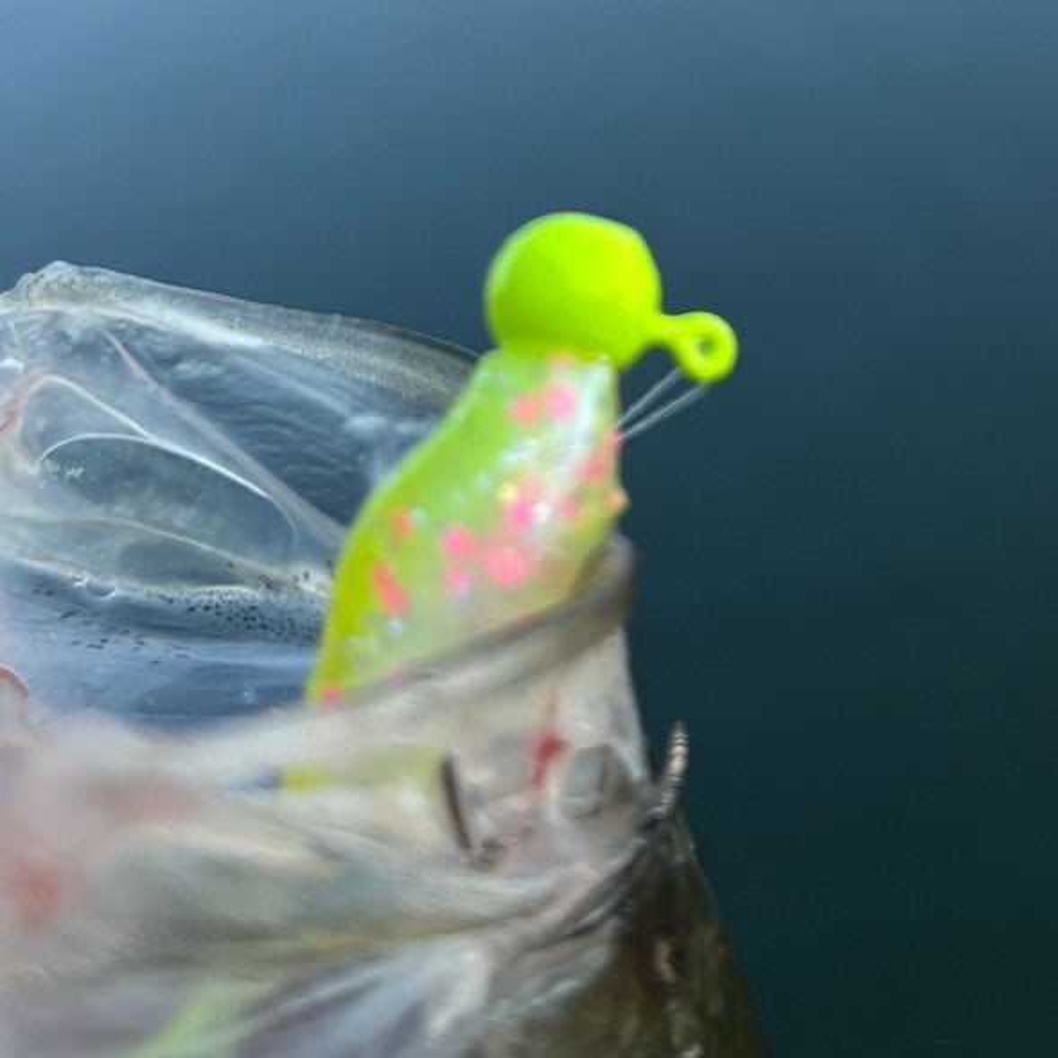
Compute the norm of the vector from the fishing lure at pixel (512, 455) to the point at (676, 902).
Looks like 2.0 centimeters.

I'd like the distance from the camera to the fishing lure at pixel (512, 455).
Roughly 11.6 centimeters.

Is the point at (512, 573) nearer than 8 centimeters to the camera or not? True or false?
False

